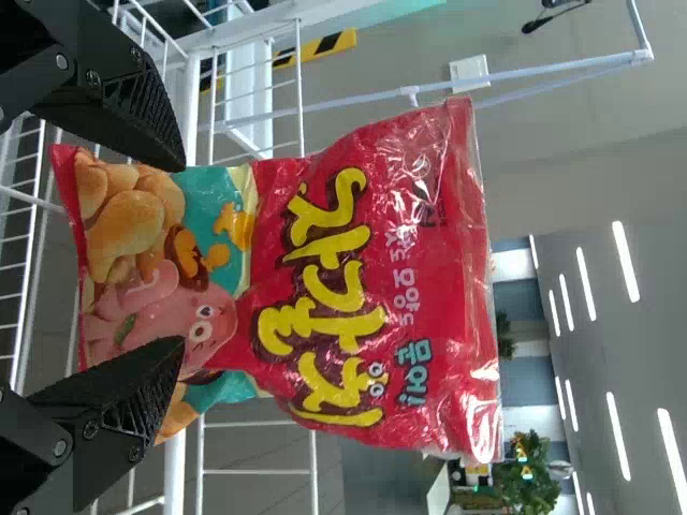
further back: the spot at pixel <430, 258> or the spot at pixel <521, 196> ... spot at pixel <521, 196>
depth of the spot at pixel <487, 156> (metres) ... 1.3
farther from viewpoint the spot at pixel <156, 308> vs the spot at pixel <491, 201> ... spot at pixel <491, 201>
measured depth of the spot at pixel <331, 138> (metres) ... 1.5
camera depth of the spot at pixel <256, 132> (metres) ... 1.4
